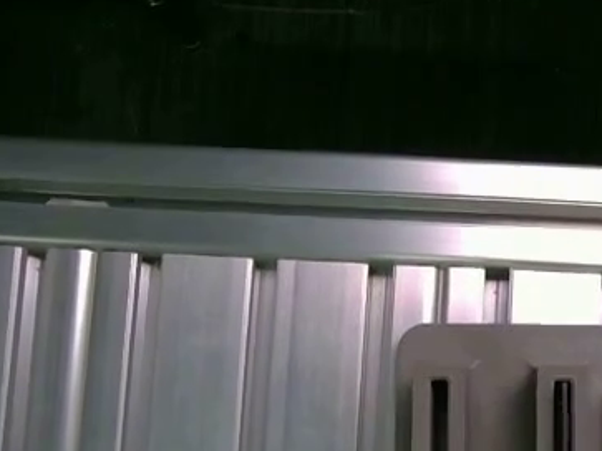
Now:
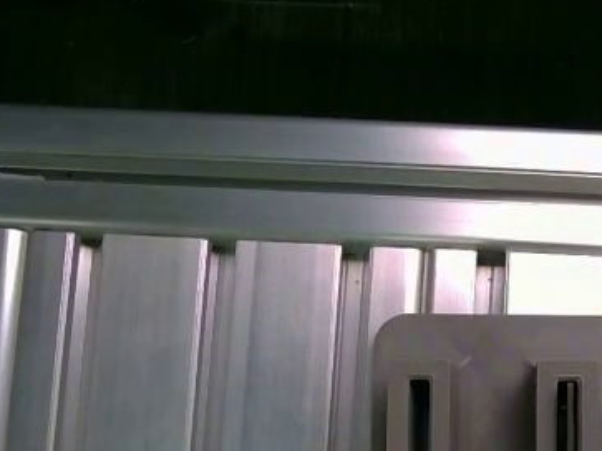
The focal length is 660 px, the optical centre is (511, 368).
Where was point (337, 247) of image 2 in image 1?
[364, 265]
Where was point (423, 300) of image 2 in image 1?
[439, 311]
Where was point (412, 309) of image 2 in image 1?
[429, 319]
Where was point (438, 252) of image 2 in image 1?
[451, 270]
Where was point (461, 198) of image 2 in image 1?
[471, 221]
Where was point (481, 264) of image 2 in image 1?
[488, 279]
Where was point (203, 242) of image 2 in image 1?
[248, 261]
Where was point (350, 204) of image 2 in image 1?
[376, 228]
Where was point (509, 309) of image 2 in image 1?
[513, 318]
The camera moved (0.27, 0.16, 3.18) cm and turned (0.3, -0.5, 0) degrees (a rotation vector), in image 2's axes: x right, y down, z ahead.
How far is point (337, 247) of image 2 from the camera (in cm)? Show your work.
Match in image 1: (364, 265)
Lens distortion: small
Corrected for the turn = (364, 265) rotated by (-0.3, 0.5, 0) degrees = (370, 269)
Shift in x = 370 - 337 = 33 px
Pixels from centre = 370 - 511 = -141 px
Depth = (focal length × move right - pixels from centre × move ahead) / shift = (660 × 0.27 - (-141) × 3.18) / 33 = (178.2 - (-448.38)) / 33 = 626.58 / 33 = 19.0 cm
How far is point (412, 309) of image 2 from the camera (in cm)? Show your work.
Match in image 1: (429, 319)
Lens distortion: small
Corrected for the turn = (429, 319) rotated by (-0.3, 0.5, 0) degrees = (435, 323)
Shift in x = 435 - 412 = 23 px
Pixels from centre = 435 - 511 = -76 px
Depth = (focal length × move right - pixels from centre × move ahead) / shift = (660 × 0.27 - (-76) × 3.18) / 23 = (178.2 - (-241.68)) / 23 = 419.88 / 23 = 18.3 cm
